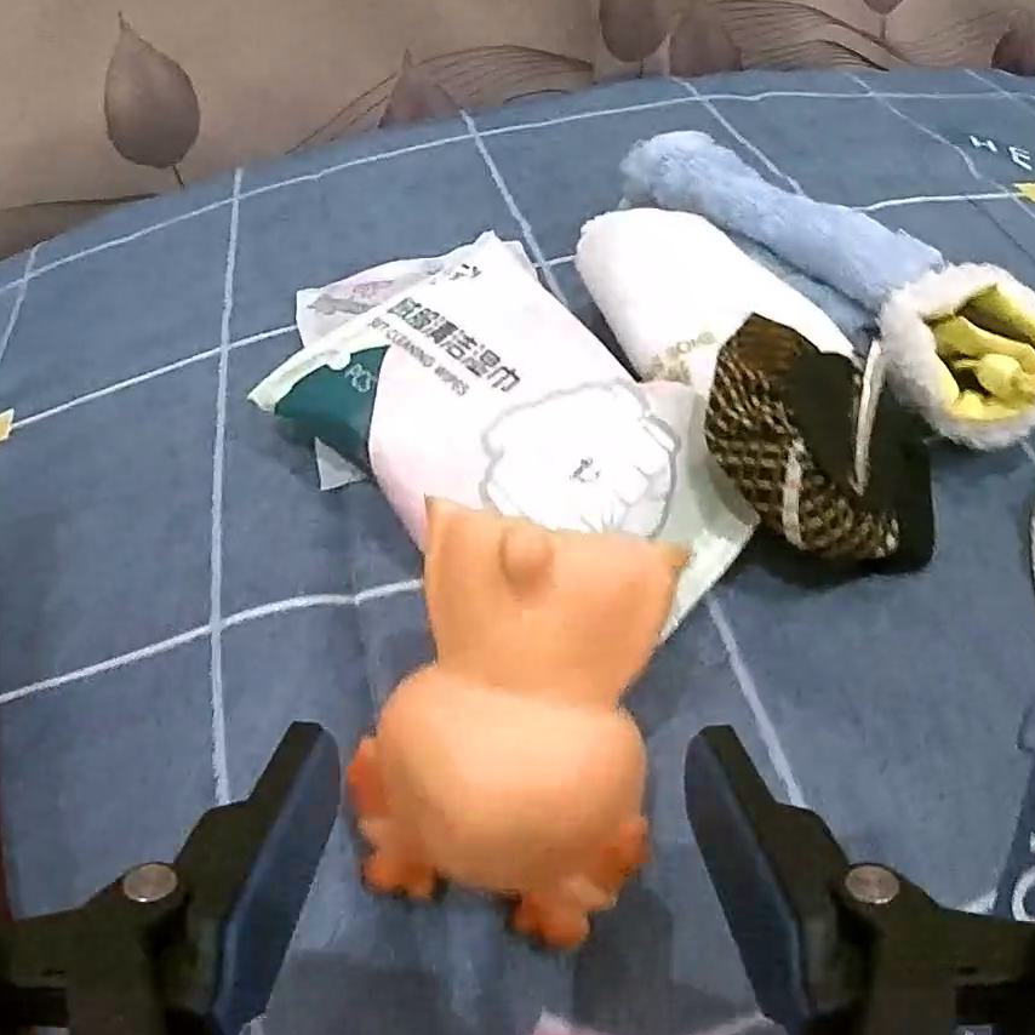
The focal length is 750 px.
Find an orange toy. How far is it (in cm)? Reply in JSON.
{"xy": [498, 773], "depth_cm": 11.7}
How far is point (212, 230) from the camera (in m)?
0.314
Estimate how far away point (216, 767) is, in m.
0.163
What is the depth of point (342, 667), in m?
0.177
